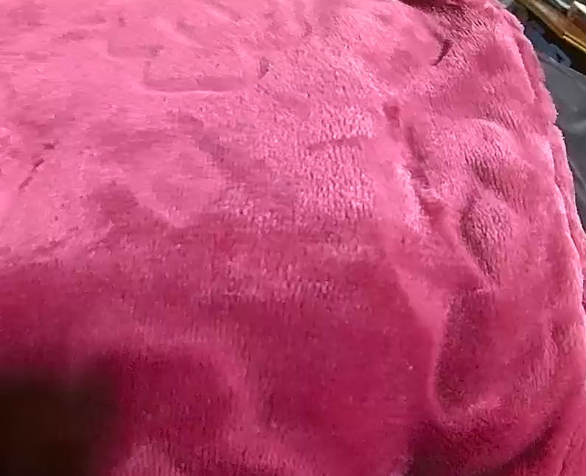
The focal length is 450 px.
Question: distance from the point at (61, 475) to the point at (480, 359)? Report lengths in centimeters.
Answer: 9.4 centimeters.

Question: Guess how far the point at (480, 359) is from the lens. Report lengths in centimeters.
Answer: 9.6 centimeters.

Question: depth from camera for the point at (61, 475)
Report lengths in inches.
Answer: 2.8 inches.

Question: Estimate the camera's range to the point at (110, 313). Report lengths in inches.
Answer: 3.1 inches.

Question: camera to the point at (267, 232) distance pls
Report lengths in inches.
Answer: 3.5 inches.

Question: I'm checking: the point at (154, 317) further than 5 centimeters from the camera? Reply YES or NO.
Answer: YES.

